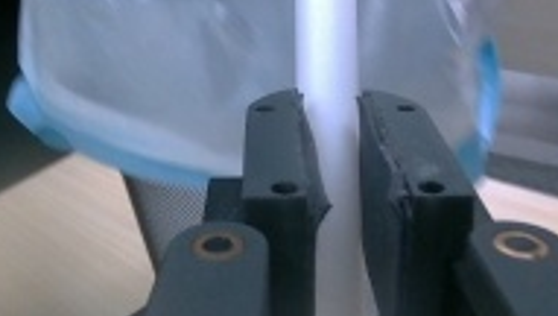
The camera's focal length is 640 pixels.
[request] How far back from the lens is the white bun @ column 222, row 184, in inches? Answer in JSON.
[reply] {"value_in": null}
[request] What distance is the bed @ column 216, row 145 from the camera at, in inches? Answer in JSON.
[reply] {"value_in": null}
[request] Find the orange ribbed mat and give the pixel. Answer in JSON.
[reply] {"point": null}
